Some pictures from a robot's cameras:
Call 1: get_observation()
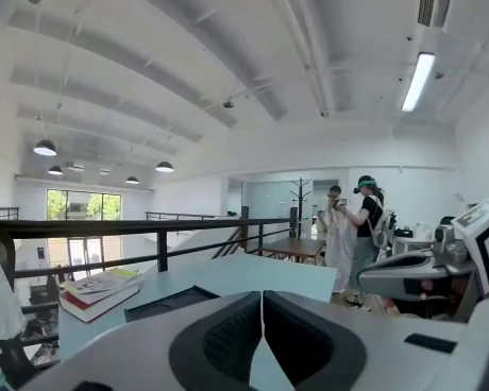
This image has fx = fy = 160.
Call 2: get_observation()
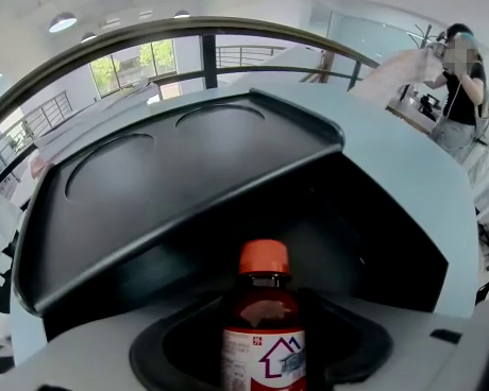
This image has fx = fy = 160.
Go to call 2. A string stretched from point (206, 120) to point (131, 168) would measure 0.08 metres.
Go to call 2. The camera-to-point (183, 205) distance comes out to 0.08 metres.
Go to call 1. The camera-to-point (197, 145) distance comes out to 5.87 metres.
